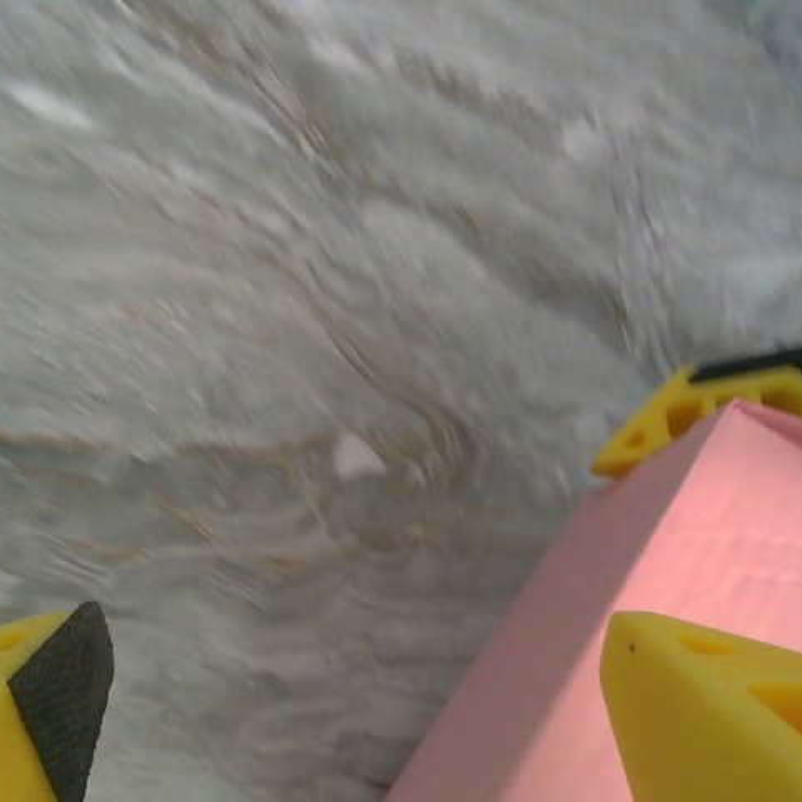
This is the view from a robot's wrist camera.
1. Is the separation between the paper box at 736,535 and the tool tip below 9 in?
Yes.
